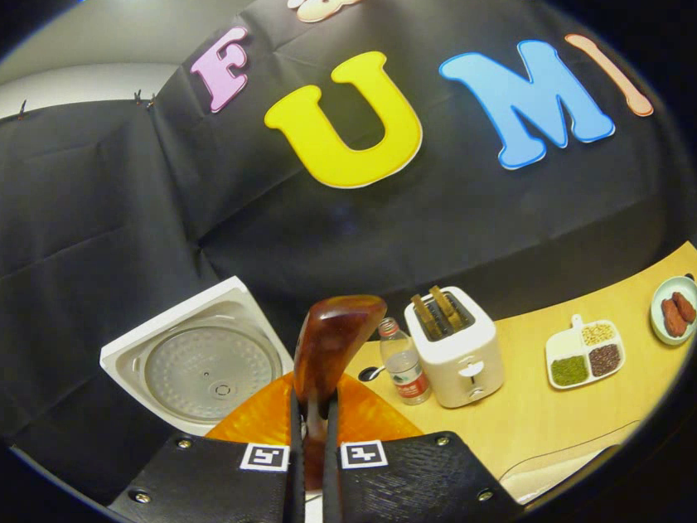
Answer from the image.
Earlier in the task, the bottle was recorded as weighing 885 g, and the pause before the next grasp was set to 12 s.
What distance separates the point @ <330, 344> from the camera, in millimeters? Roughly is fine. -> 87
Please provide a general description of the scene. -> A gripper holds a glossy reddish-brown object above a light wooden surface, with a basin to the left and several kitchen items to the right. Behind them hangs a black cloth decorated with large colourful letters.
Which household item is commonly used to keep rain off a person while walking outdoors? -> An umbrella
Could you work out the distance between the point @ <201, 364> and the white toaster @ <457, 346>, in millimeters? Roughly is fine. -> 358
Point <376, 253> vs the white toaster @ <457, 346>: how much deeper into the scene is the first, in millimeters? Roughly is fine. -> 280
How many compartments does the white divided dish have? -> Three compartments
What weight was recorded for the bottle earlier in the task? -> The bottle was recorded as weighing 885 g.
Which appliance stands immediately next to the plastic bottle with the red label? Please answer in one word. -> Toaster
